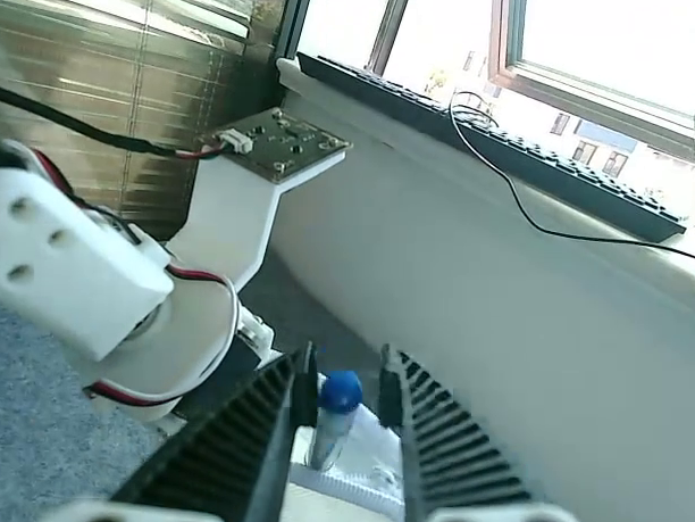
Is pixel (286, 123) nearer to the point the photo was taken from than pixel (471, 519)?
No

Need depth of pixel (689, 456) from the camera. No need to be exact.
387 millimeters

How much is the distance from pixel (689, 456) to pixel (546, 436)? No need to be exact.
115 millimeters

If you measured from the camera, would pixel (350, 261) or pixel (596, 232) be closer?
Pixel (596, 232)

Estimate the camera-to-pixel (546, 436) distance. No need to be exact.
470 millimeters

